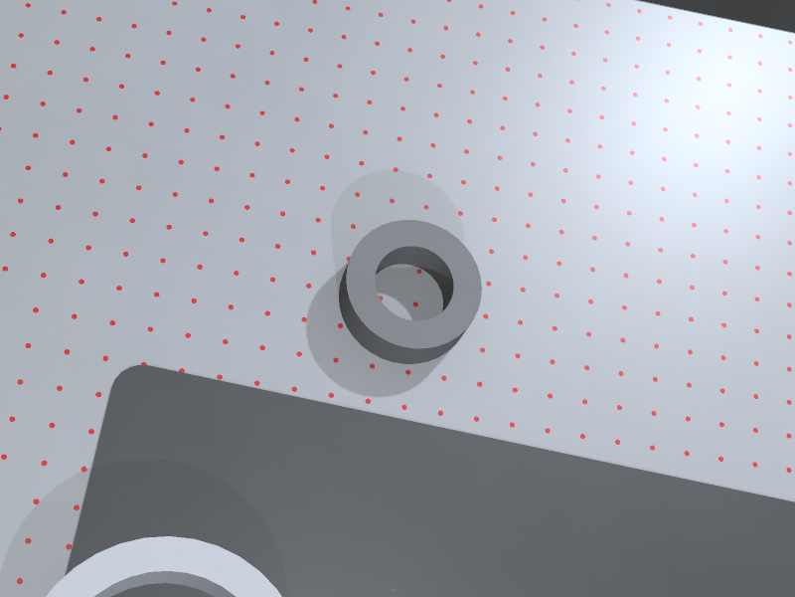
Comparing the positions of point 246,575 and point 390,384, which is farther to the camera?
point 390,384

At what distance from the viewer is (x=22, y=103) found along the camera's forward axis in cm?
59.5

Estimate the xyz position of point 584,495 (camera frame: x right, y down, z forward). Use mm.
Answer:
(75, 78, 580)

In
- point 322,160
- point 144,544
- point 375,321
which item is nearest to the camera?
point 144,544

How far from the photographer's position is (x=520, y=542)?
56.8 cm

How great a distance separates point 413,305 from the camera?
0.596 metres

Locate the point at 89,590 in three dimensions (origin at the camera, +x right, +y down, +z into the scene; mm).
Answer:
(-107, 101, 507)

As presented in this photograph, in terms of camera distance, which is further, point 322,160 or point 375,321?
point 322,160

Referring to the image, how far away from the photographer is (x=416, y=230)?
588mm

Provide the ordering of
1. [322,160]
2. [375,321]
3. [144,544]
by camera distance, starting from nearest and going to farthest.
[144,544] < [375,321] < [322,160]

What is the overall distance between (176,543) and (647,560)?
0.613 feet

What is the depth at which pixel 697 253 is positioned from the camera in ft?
2.070

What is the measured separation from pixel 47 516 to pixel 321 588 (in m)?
0.105

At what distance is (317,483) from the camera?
561 mm

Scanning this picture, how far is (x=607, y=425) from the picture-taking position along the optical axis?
23.38 inches

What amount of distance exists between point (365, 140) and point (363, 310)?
0.087m

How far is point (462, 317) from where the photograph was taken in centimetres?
57.8

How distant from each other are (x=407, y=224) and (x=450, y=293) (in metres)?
0.033

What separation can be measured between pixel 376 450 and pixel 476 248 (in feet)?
0.325

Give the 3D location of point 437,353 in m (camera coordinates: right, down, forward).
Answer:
(0.016, 0.022, 0.583)

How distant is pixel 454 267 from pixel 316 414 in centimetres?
8.1

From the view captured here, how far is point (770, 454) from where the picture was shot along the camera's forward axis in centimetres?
60.3
